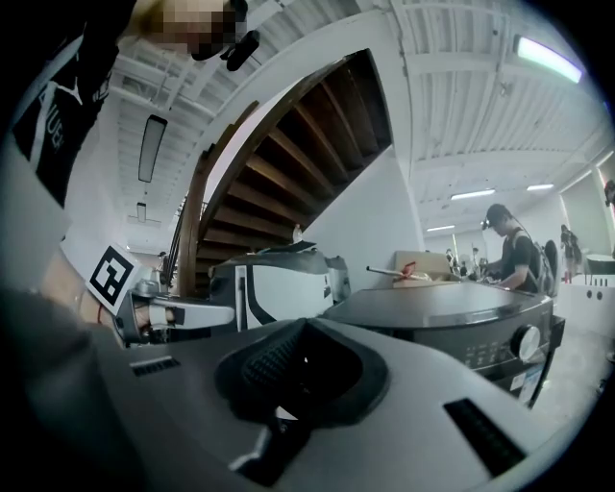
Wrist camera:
how far is it the point at (358, 272) to the point at (390, 203)
Measure in m.
Answer: 0.95 metres
What depth does the camera see the point at (358, 272) at? Measure in m.
Answer: 1.71 metres
How far from the camera would you say the point at (372, 233) is? Measure in m.
Answer: 1.70 metres
Let me know the depth of the point at (223, 320). Measure in m.
Answer: 0.15 metres
From where this photo was taken, how far away is the point at (233, 189)? Measure in m.
Answer: 1.10 metres
What's the range from the camera to the point at (375, 185)? Measure in m.
Answer: 1.72 metres
